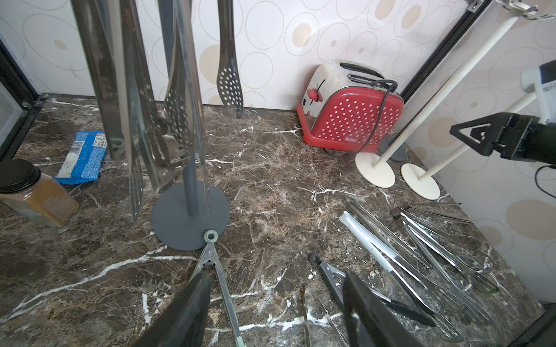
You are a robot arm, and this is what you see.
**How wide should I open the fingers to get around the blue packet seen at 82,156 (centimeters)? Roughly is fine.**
6 centimeters

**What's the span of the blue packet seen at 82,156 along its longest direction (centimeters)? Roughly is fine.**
12 centimeters

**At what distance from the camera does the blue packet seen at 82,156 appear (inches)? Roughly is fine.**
15 inches

